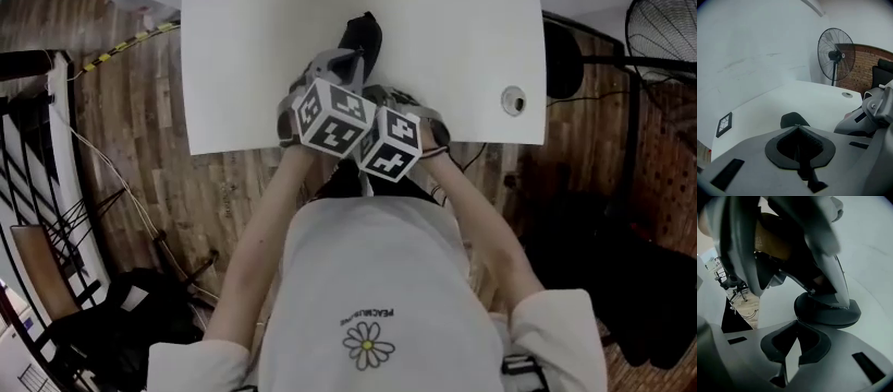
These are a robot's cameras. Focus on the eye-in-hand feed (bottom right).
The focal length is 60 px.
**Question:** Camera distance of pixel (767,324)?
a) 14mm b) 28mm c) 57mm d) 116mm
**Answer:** d)

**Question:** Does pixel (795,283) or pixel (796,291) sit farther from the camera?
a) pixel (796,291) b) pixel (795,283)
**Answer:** b)

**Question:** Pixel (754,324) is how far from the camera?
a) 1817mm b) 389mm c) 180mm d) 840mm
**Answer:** d)

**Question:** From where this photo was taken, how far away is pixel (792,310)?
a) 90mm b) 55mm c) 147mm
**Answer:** c)

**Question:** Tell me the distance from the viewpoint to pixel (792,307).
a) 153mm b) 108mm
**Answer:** a)

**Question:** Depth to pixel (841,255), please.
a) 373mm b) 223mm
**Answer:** a)

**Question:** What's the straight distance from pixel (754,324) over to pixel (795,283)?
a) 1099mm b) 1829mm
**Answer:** a)

